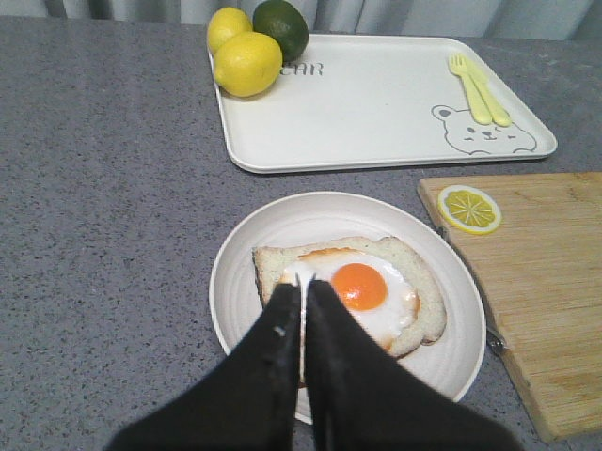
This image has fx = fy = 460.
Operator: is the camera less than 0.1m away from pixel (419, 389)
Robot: Yes
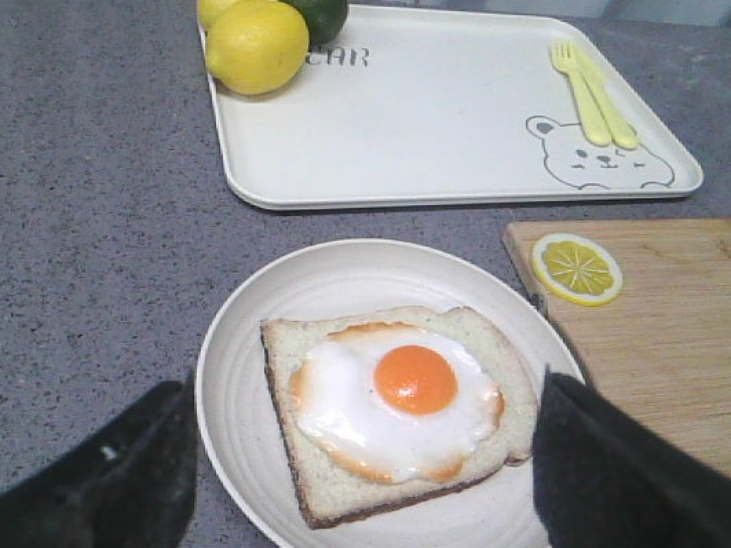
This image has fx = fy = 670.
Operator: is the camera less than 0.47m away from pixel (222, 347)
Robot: Yes
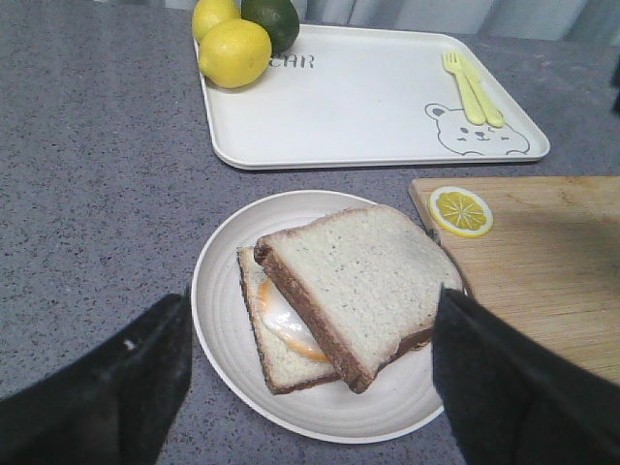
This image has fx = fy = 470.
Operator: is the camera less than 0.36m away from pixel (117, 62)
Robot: No
